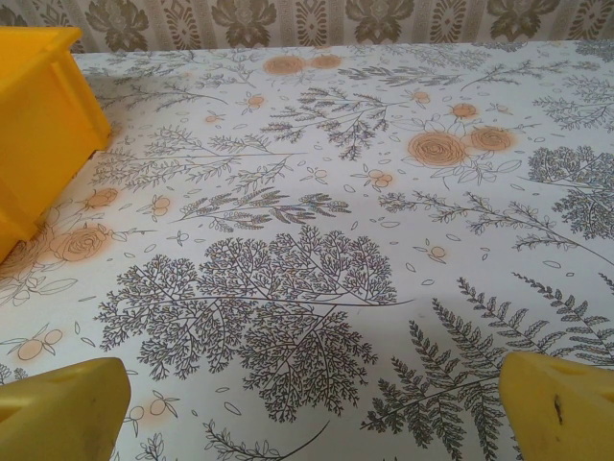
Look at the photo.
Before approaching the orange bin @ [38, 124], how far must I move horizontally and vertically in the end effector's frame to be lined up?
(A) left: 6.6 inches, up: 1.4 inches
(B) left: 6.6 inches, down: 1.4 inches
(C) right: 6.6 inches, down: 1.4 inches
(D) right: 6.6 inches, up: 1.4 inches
(A) left: 6.6 inches, up: 1.4 inches
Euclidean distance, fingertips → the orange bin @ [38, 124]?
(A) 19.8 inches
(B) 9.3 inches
(B) 9.3 inches
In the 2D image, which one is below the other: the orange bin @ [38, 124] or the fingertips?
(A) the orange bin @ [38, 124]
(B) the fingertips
(B) the fingertips
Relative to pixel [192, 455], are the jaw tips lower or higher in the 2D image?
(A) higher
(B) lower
(A) higher
